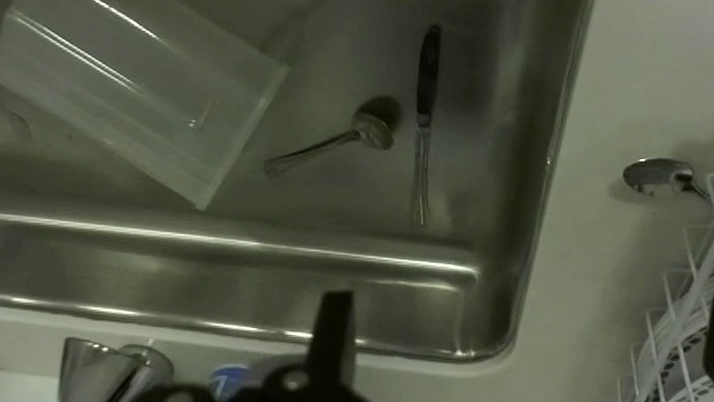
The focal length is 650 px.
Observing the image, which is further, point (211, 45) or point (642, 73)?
point (211, 45)

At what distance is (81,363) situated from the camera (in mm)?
401

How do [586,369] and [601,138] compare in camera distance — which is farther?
[586,369]

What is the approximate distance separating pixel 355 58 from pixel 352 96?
0.037 m

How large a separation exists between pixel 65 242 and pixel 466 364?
44.8cm

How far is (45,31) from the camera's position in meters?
0.561

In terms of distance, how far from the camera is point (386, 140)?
59.9cm

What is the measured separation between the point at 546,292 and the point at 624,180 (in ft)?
0.443

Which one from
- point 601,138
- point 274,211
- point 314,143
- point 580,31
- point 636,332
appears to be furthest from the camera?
point 274,211

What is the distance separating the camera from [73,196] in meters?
0.738

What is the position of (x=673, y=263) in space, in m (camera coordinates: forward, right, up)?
(0.484, 0.243, -0.047)

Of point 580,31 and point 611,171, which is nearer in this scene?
point 580,31

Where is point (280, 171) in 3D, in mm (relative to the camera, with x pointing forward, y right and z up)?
(659, -75, 28)

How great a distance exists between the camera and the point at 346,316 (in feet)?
0.461

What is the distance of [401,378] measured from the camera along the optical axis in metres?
0.624

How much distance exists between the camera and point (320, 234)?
69.5 centimetres

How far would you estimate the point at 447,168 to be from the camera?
2.023 feet

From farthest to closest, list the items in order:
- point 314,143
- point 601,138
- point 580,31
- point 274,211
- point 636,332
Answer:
point 274,211 → point 314,143 → point 636,332 → point 601,138 → point 580,31

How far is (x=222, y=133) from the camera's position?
56.5 centimetres

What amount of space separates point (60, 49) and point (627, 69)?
0.443 m

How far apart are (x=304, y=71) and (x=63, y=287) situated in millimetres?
344

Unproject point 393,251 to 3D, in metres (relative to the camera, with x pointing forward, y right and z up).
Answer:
(0.678, 0.038, -0.053)

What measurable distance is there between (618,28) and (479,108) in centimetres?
20.0
